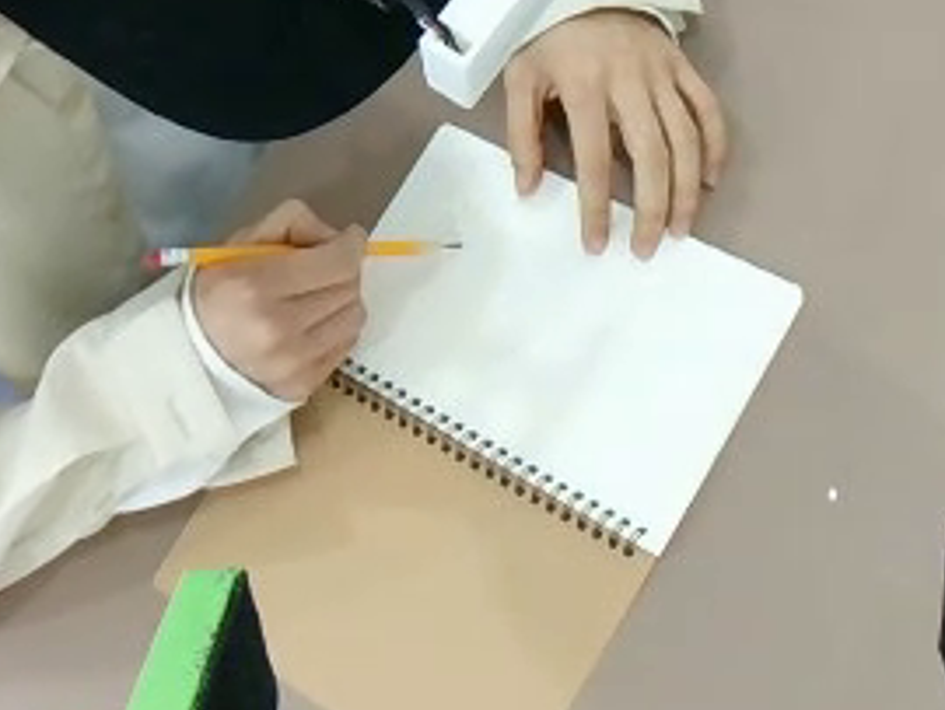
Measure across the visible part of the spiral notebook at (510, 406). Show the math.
True span ≈ 27.8 cm
Edges: (322, 706), (629, 217)
Apparent span = √((629 - 322)² + (706 - 217)²) = 577 px
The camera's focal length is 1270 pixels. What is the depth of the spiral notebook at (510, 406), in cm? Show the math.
Depth = focal length · true span / apparent span = 1270 · 27.8 / 577 = 61.2 cm
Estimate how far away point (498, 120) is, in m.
0.655
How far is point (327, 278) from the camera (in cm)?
56.2
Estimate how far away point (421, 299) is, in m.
0.626
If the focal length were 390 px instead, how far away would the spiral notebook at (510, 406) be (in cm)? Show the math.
Depth = focal length · true span / apparent span = 390 · 27.8 / 577 = 18.8 cm
